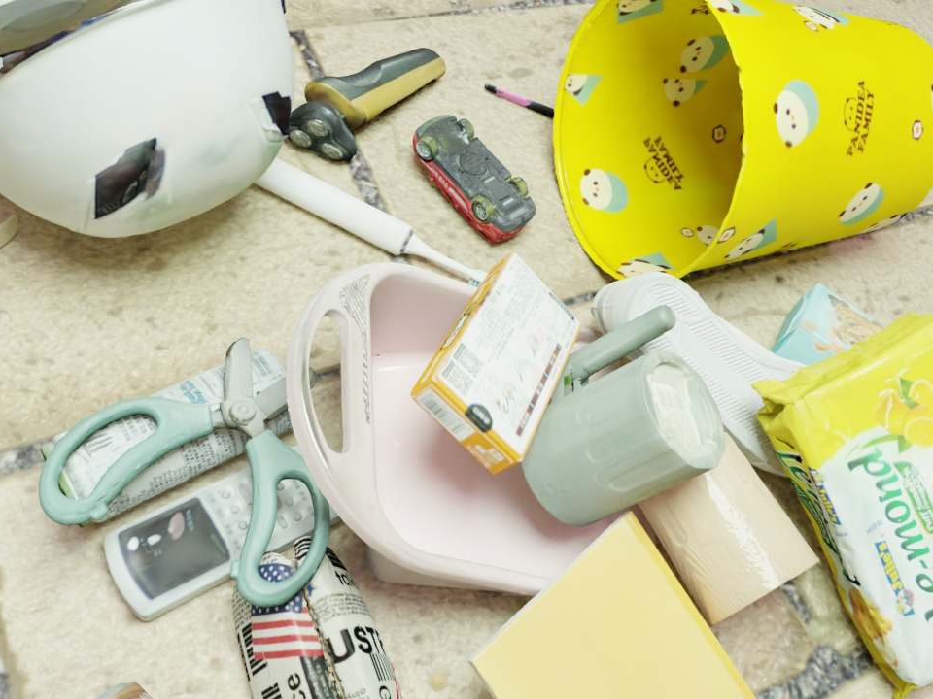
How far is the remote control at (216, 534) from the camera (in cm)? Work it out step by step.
Edges: (114, 583), (307, 487)
Actual size parallel to the image plane ≈ 13.5 cm
Size in the image = sqrt((307 - 114)^2 + (583 - 487)^2) = 216 px
Focal length ≈ 890 px
Distance = focal length * actual size / size in the image = 890 * 13.5 / 216 = 55.6 cm
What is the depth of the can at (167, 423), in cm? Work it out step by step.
Edges: (40, 497), (284, 375)
Actual size parallel to the image plane ≈ 17.0 cm
Size in the image = sqrt((284 - 40)^2 + (497 - 375)^2) = 273 px
Distance = focal length * actual size / size in the image = 890 * 17.0 / 273 = 55.4 cm
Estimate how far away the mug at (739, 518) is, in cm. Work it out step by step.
Edges: (725, 435), (816, 563)
Actual size parallel to the image plane ≈ 11.0 cm
Size in the image = sqrt((816 - 725)^2 + (563 - 435)^2) = 157 px
Distance = focal length * actual size / size in the image = 890 * 11.0 / 157 = 62.4 cm
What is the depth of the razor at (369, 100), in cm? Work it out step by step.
Edges: (314, 151), (428, 48)
Actual size parallel to the image plane ≈ 13.0 cm
Size in the image = sqrt((428 - 314)^2 + (151 - 48)^2) = 154 px
Distance = focal length * actual size / size in the image = 890 * 13.0 / 154 = 75.1 cm
